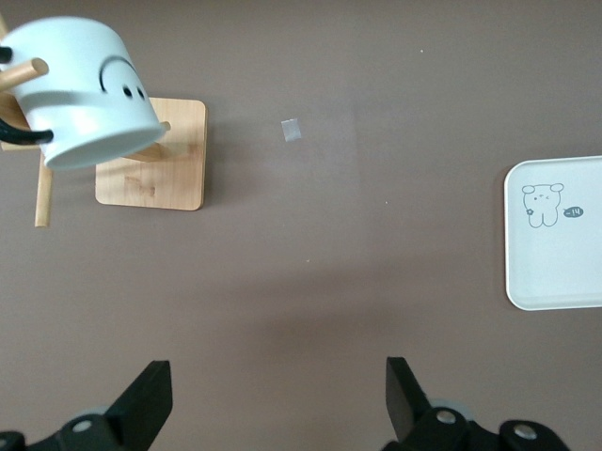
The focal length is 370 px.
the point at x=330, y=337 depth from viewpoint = 55.5 cm
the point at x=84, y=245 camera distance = 55.5 cm
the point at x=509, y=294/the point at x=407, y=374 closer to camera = The point at x=407, y=374
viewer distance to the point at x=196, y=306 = 55.7 cm
